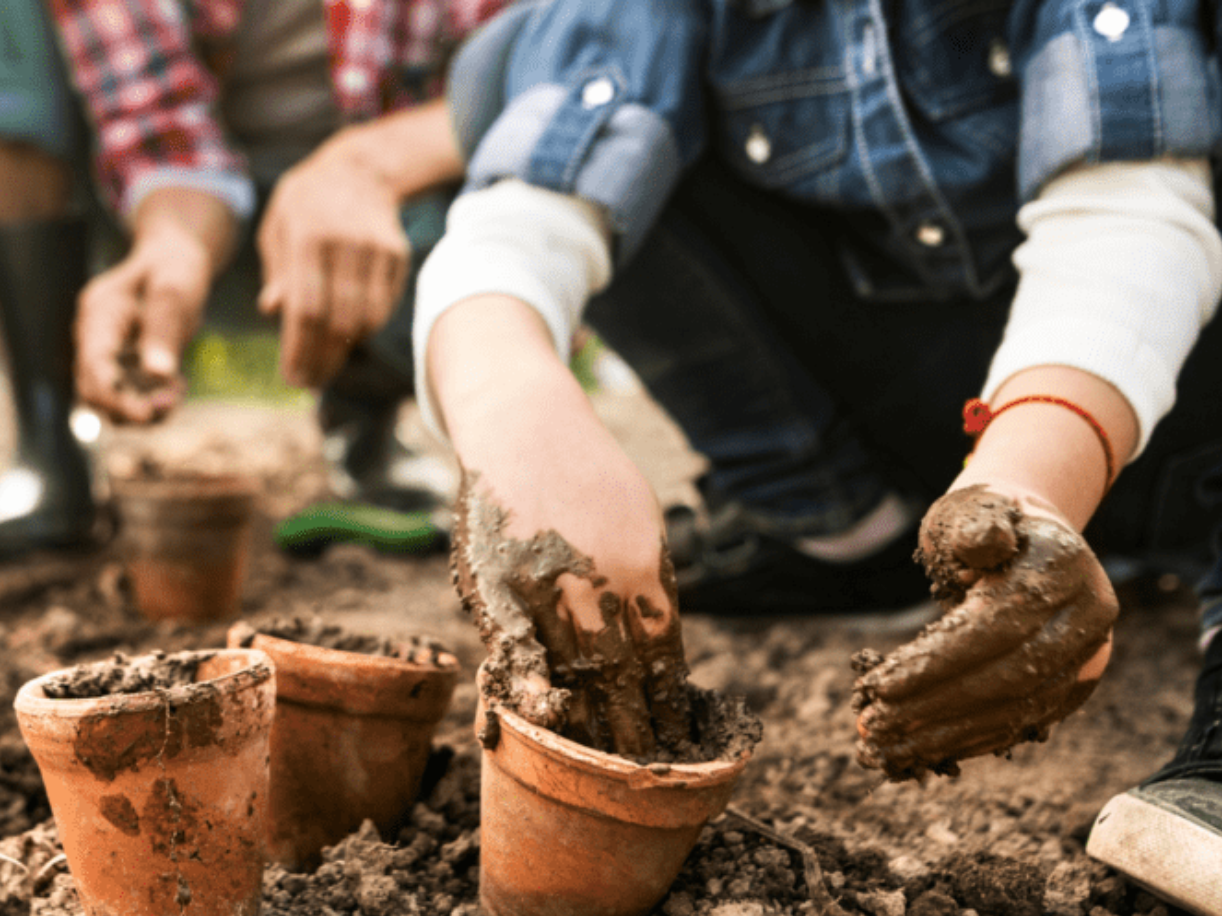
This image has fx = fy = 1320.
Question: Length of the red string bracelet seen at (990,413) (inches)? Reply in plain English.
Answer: Lengthwise, the red string bracelet seen at (990,413) comes in at around 1.9in.

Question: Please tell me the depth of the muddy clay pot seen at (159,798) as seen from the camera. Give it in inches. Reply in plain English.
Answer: By my estimate, the muddy clay pot seen at (159,798) is 14.5in from the camera.

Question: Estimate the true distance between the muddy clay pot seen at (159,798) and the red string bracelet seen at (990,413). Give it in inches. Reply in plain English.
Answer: The estimated distance from the red string bracelet seen at (990,413) to the muddy clay pot seen at (159,798) is 10.8in.

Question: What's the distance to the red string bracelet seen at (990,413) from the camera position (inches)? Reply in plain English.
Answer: The z-distance from the camera to the red string bracelet seen at (990,413) is 16.0in.

